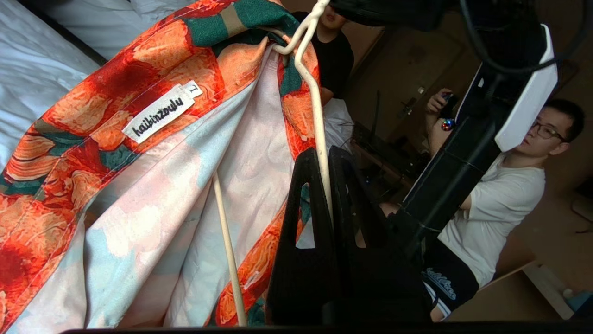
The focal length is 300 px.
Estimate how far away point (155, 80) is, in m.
0.174
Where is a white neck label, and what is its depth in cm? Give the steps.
Position in the image: (165, 109)
Edge pixels: (154, 101), (170, 122)
Size in pixels = √((170 - 154)² + (122 - 101)²) = 26 px
True size ≈ 1.5 cm
Distance = focal length · true size / size in pixels = 300 · 1.5 / 26 = 17.3 cm
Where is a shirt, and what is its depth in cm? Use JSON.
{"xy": [507, 193], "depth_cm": 107.8}
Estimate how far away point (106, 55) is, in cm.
133.4
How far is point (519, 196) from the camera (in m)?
1.074
